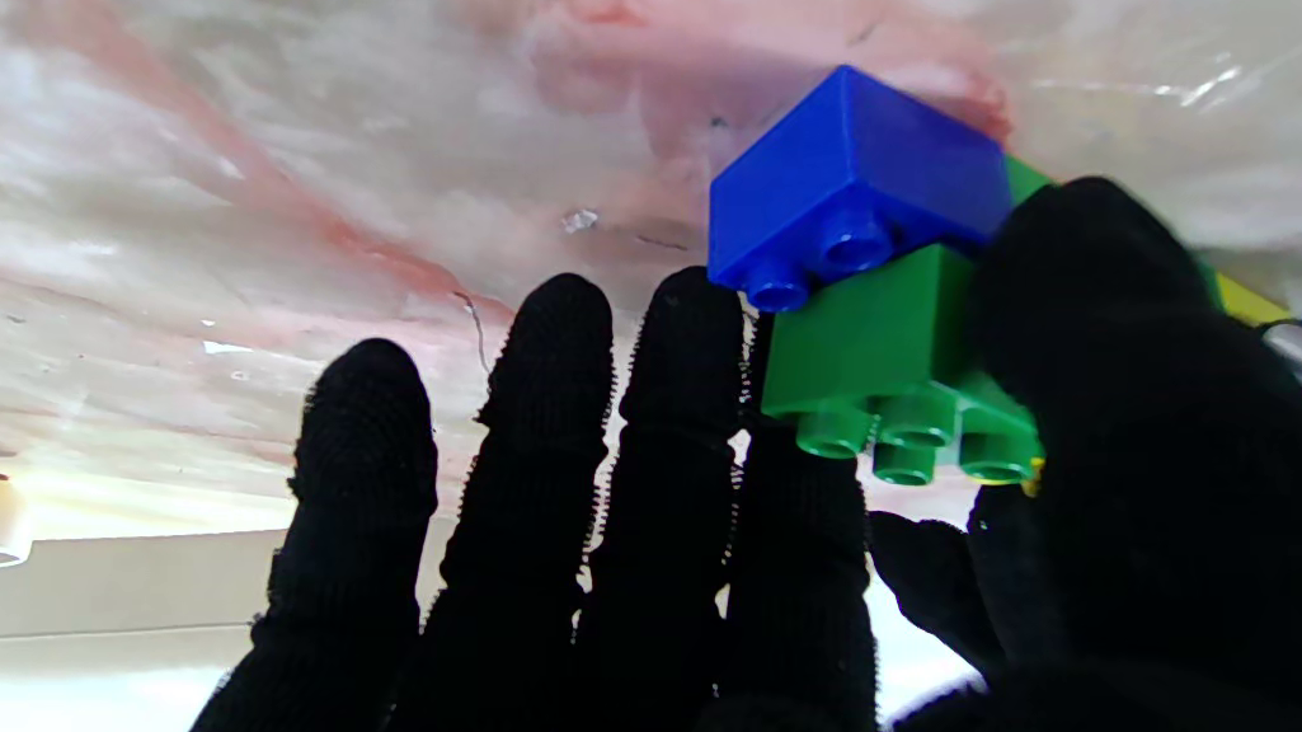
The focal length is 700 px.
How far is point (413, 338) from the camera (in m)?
0.191
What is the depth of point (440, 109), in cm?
10.7
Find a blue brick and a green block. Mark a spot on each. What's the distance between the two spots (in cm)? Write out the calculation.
Blue brick: at (869, 179), depth ≈ 8.3 cm
Green block: at (879, 385), depth ≈ 8.8 cm
Gap in the image plane ≈ 2.5 cm
Depth gap = 8.8 - 8.3 = 0.5 cm
Straight-line distance = √(gap in the image plane² + depth gap²) = √(2.5² + 0.5²) = 2.5 cm
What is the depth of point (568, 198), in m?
0.125
